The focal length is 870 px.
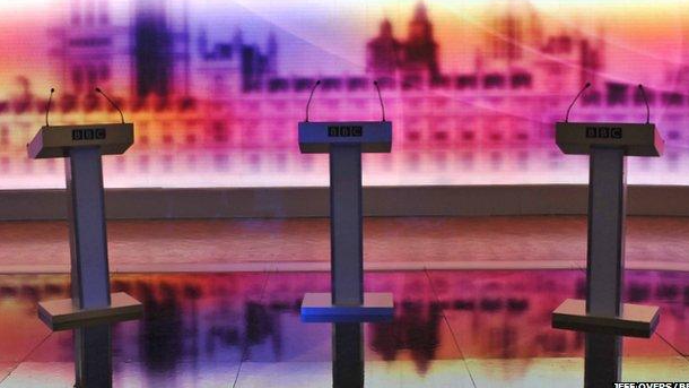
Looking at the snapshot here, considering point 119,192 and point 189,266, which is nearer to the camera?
point 189,266

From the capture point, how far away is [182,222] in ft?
28.1

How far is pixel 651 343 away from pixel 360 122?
1.78 metres

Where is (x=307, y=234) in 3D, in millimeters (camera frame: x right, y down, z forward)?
(-327, 362, 7781)

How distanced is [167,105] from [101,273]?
14.2 feet

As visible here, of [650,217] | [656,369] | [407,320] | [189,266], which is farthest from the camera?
[650,217]

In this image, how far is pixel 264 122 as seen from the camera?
28.7 feet

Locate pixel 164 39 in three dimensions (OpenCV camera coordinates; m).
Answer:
(-1.78, -1.53, 8.64)

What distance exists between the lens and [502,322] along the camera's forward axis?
464 centimetres

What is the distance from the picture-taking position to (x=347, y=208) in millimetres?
4609

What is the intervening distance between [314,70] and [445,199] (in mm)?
1824

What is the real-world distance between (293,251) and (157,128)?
101 inches

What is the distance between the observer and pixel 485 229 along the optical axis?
26.2 feet

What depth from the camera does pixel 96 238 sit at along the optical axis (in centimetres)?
457

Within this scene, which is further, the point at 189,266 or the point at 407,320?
the point at 189,266

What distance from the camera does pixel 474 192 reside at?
870 centimetres

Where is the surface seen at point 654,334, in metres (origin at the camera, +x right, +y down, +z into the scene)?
(1.54, 0.70, 4.35)

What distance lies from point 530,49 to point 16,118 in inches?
203

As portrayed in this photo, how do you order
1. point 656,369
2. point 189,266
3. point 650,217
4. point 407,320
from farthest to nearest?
point 650,217 > point 189,266 > point 407,320 > point 656,369

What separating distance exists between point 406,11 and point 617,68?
7.12 feet

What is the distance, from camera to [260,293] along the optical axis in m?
5.37

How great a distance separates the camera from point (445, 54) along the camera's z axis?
870 centimetres

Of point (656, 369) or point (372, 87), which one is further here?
point (372, 87)
